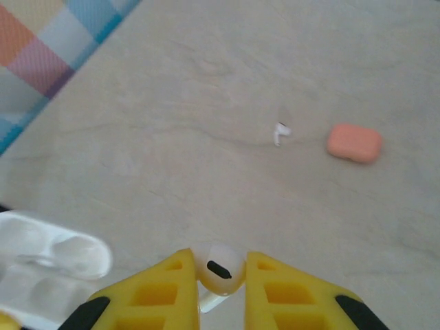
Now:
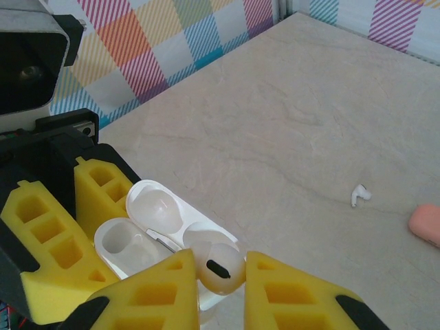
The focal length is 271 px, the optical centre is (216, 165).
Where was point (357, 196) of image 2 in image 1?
[279, 135]
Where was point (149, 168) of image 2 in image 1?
[77, 168]
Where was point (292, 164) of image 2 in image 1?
[214, 121]
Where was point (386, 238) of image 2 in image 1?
[311, 167]
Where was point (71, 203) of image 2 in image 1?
out of view
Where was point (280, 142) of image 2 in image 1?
[198, 102]
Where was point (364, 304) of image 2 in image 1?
on the gripper
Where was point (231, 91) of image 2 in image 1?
[138, 60]
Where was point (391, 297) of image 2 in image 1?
[323, 218]
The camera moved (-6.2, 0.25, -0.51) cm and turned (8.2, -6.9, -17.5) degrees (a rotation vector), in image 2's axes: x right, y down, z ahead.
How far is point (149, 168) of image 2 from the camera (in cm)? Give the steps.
Match in image 1: (77, 168)
Lens distortion: small
Without the rotation = (77, 168) rotated by (-8.2, 6.9, 17.5) degrees = (115, 170)
Shift in x = 115 - 149 = -34 px
Pixels from centre = 115 - 216 = -101 px
Depth = (focal length × move right - pixels from centre × move ahead) / shift = (271 × (-6.2) - (-101) × (-0.51)) / (-34) = (-1680.2 - 51.51) / (-34) = -1731.71 / (-34) = 50.9 cm
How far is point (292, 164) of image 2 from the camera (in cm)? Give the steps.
Match in image 1: (214, 121)
Lens distortion: small
Without the rotation = (214, 121) rotated by (-8.2, 6.9, 17.5) degrees = (254, 166)
Shift in x = 254 - 292 = -38 px
Pixels from centre = 254 - 216 = 38 px
Depth = (focal length × move right - pixels from centre × move ahead) / shift = (271 × (-6.2) - 38 × (-0.51)) / (-38) = (-1680.2 - (-19.38)) / (-38) = -1660.82 / (-38) = 43.7 cm
